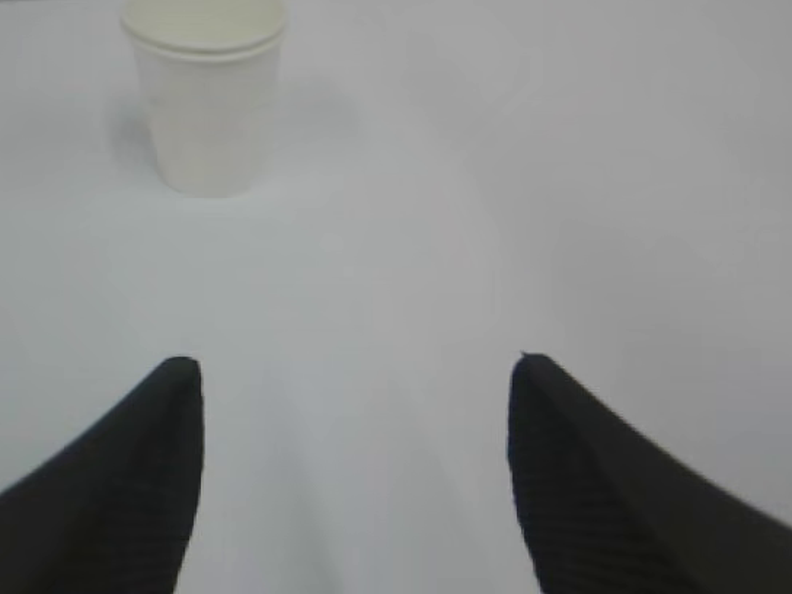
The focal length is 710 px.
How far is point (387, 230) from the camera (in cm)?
32.5
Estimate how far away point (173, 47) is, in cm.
28.1
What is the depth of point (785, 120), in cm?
41.9
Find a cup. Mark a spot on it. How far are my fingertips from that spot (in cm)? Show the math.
Where the fingertips would meet: pixel (357, 409), depth ≈ 12.0 cm
Cup: pixel (203, 83), depth ≈ 29.2 cm
Forward = object depth - fingertip depth = 29.2 - 12.0 = 17.2 cm
Right of the fingertips ≈ -5.9 cm
Down from the fingertips ≈ -8.8 cm
Total distance = √(forward² + right² + down²) = √(17.2² + (-5.9)² + (-8.8)²) = 20.2 cm
